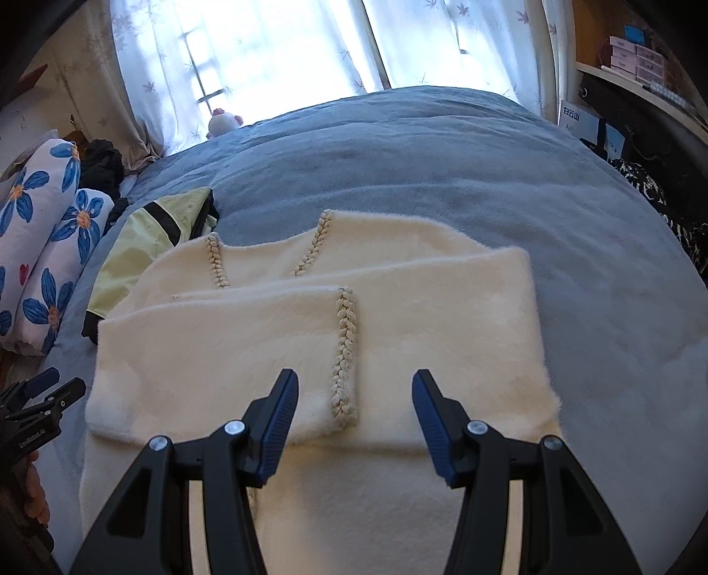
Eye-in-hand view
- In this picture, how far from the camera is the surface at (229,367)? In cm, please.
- 22.1 centimeters.
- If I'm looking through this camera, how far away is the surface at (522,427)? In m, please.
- 0.156 meters.
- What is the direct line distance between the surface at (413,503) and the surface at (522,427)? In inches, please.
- 3.8 inches.
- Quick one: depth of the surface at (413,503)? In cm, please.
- 14.9 centimeters.
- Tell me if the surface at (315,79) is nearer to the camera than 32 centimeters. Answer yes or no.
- No.
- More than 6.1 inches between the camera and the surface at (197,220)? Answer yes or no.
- Yes.
